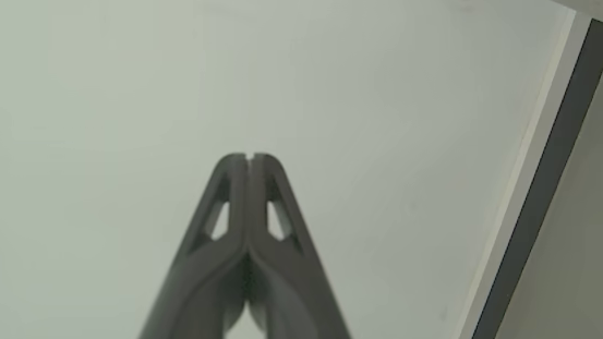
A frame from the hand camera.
How far does the camera sit from the spot at (x=72, y=315)? Answer: Close to 76.4 centimetres.
What's the z-distance of the spot at (x=261, y=75) from the camera? Answer: Roughly 62.2 centimetres from the viewpoint.
At what distance from the camera does the spot at (x=393, y=93) appear? Answer: The camera is 65.6 centimetres from the spot at (x=393, y=93).
How far is the spot at (x=520, y=107) from where the picture was taken? Answer: Looks like 69.2 centimetres.
Would you say the spot at (x=71, y=255) sits under 30 centimetres away from the camera? Return a boolean. Answer: false
Depth reading at the spot at (x=448, y=116)? Answer: The camera is 68.4 centimetres from the spot at (x=448, y=116).
The spot at (x=445, y=153) closer than 39 centimetres to the lens? Return a boolean. Answer: false
